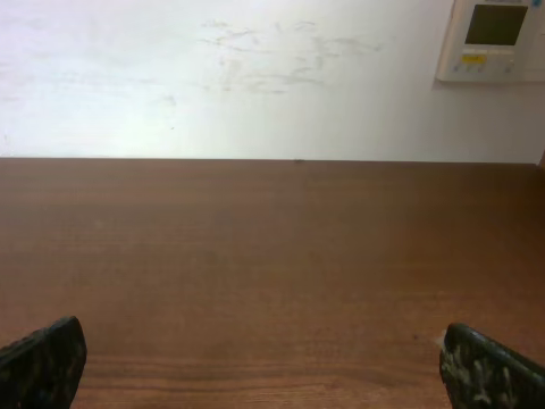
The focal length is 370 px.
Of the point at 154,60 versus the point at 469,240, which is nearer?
the point at 469,240

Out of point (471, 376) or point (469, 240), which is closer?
point (471, 376)

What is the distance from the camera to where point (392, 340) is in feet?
1.023

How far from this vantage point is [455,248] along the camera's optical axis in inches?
17.06

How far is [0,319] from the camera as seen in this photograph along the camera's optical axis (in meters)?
0.306

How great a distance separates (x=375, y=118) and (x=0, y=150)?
24.15 inches

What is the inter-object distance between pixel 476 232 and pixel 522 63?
0.307 meters

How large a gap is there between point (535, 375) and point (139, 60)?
0.581 m

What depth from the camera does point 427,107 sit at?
60.8cm

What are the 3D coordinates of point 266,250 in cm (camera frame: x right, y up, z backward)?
(-0.7, -5.1, -41.1)

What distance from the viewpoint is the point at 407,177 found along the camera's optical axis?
0.597 meters

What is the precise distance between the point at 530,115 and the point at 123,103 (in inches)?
26.59

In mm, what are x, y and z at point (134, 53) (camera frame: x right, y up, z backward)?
(-201, 219, -529)

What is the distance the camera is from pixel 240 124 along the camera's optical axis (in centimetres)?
59.7

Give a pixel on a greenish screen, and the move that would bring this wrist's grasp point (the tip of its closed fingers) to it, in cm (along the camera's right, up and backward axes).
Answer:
(502, 41), offset (34.6, 27.9, -45.8)

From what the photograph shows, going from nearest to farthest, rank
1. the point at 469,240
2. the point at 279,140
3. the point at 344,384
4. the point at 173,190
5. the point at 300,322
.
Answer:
1. the point at 344,384
2. the point at 300,322
3. the point at 469,240
4. the point at 173,190
5. the point at 279,140

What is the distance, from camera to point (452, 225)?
479mm

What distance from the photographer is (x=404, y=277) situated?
383 mm
